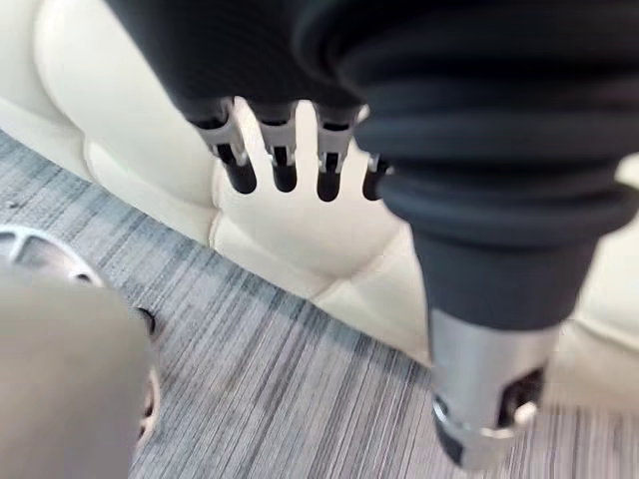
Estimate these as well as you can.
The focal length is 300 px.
camera-to-pixel (18, 412) distance (cm):
10.7
estimated 3D distance, pixel (22, 357) to pixel (18, 412) (cm):
2.0
closer one (pixel (282, 419), pixel (22, 357)):
pixel (22, 357)
measured depth of pixel (90, 310) (cm):
14.5
point-to-point distance pixel (48, 430)–pixel (193, 105) (cm):
13.2
shallower of pixel (193, 105) and pixel (345, 143):
pixel (193, 105)
estimated 3D distance, pixel (282, 419) to pixel (345, 143) (cm):
60.8
depth reading for pixel (48, 430) (cm):
11.3
